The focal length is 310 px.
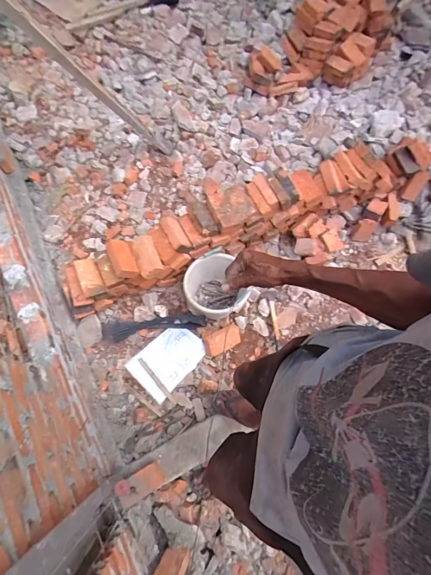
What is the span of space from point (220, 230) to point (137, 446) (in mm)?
900

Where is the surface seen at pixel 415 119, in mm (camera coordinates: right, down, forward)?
(1146, -966, 1798)

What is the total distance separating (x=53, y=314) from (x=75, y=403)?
39.9cm

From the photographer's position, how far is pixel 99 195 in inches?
61.35

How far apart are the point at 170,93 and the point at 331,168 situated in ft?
3.38

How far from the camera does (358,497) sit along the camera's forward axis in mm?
242

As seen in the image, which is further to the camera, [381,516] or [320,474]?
[320,474]

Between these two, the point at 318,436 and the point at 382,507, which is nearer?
the point at 382,507

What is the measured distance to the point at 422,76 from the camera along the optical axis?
1849 millimetres

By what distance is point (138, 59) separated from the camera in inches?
72.89

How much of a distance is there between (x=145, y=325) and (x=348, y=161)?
116.1cm

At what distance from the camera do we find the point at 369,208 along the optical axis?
1.52m

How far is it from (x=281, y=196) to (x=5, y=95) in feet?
5.30

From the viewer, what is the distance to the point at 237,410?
123.0 centimetres

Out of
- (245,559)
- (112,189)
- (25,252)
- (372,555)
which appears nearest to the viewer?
(372,555)

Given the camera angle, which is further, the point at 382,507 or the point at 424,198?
the point at 424,198

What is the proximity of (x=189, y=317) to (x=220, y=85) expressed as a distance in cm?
136.9

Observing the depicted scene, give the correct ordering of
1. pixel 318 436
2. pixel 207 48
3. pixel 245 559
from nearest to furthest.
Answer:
pixel 318 436
pixel 245 559
pixel 207 48

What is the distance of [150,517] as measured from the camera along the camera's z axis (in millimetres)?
1142

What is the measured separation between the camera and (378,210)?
1528 millimetres

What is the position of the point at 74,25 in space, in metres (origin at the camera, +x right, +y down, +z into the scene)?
(-0.842, -1.571, 1.875)

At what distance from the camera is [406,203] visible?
1629 millimetres

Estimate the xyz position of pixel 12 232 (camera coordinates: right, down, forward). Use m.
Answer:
(-0.819, -0.222, 1.264)
